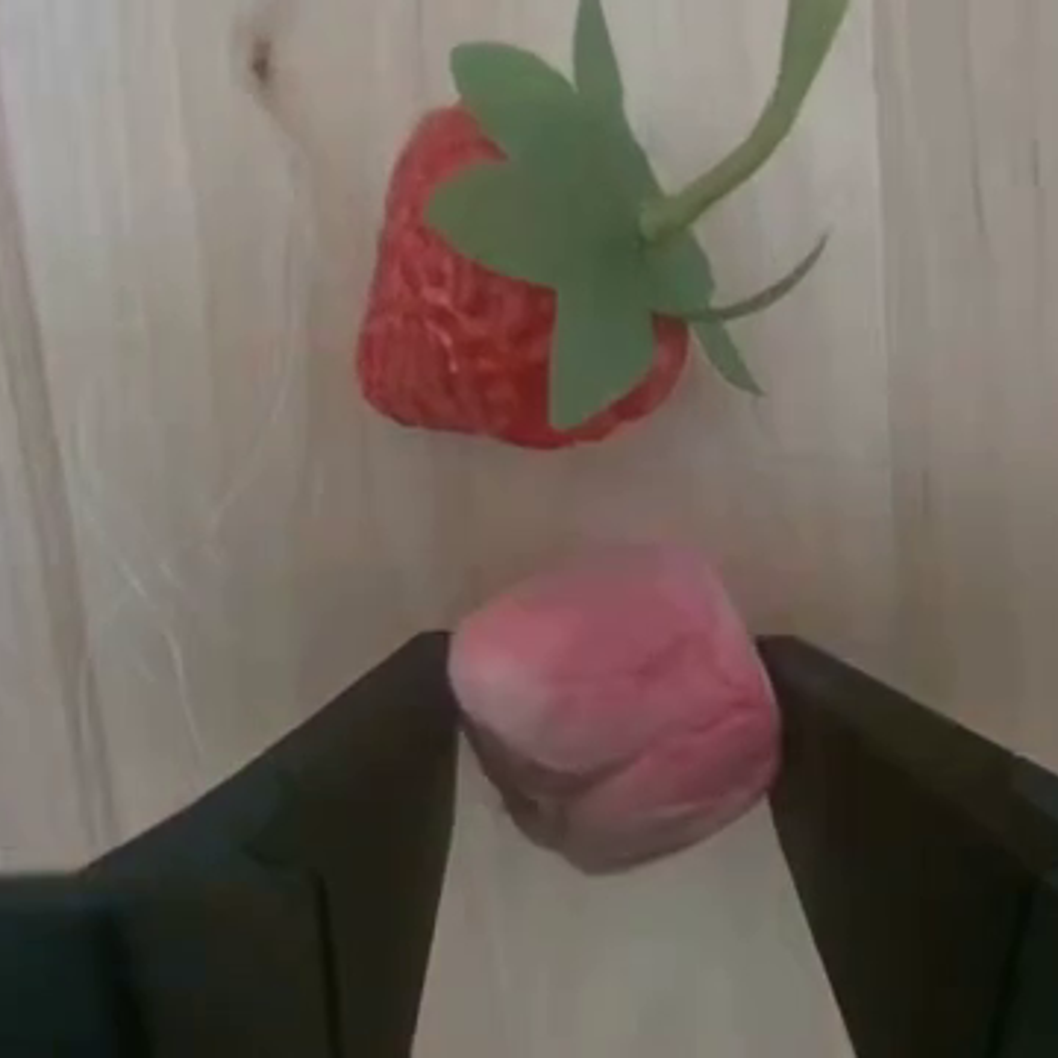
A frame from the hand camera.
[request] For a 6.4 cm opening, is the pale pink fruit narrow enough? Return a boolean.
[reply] true
